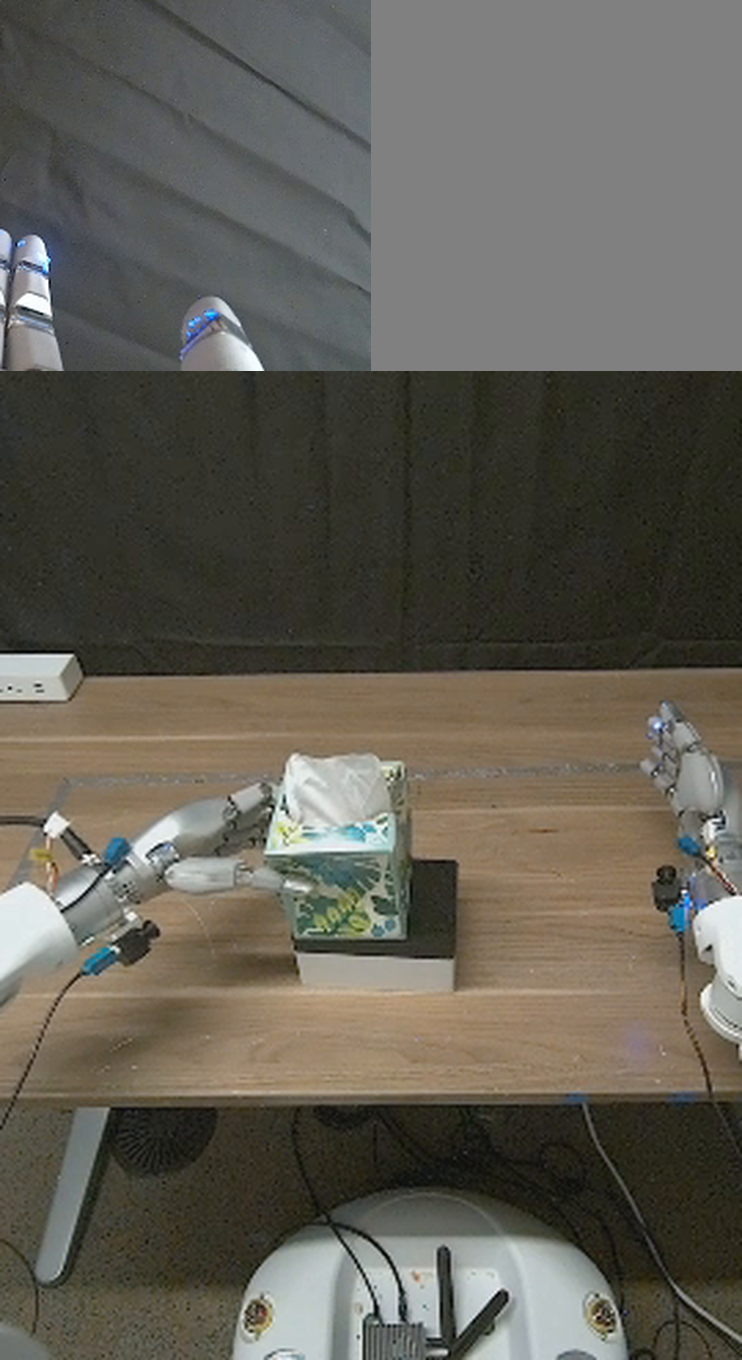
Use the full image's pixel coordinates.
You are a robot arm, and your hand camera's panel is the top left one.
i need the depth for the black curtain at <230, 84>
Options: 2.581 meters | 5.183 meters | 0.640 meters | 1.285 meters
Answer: 0.640 meters
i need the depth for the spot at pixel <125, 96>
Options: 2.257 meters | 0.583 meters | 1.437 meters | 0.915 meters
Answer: 0.583 meters
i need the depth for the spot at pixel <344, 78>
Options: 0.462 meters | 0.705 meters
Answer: 0.705 meters
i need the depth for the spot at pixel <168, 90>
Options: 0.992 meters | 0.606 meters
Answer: 0.606 meters
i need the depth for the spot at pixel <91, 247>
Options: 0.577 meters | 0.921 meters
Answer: 0.577 meters
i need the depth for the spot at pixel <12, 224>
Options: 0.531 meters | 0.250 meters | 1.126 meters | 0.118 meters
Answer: 0.531 meters
